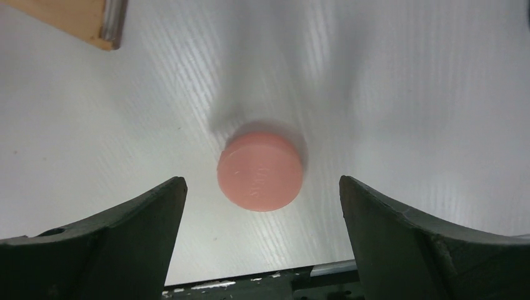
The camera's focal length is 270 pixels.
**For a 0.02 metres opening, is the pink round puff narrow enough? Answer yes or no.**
no

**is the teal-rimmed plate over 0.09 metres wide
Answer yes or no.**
I can't tell, because I don't see any teal-rimmed plate.

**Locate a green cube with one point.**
I don't see the green cube anywhere in the frame.

